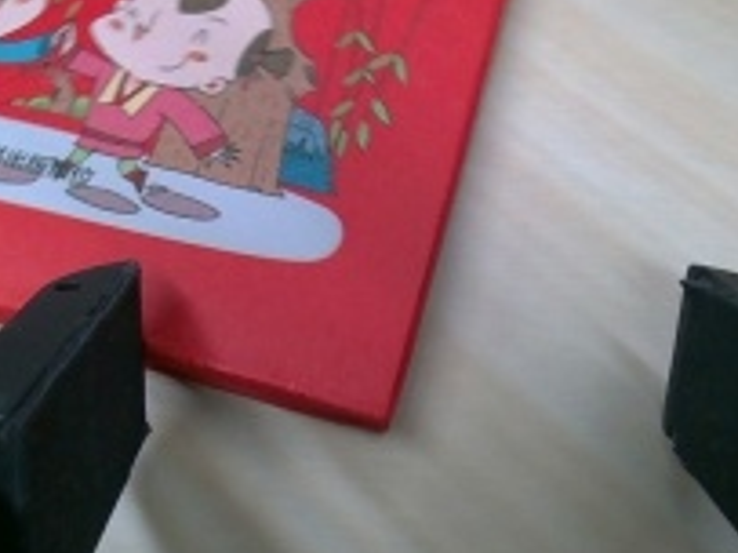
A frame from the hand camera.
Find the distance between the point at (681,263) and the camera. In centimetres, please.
11.5 centimetres

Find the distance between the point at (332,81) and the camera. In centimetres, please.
10.8 centimetres

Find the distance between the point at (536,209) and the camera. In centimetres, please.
11.8 centimetres

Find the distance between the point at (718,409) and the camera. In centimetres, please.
8.3 centimetres

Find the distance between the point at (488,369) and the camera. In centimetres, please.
10.9 centimetres

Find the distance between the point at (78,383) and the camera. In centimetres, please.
7.0 centimetres

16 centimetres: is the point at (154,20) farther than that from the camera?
no

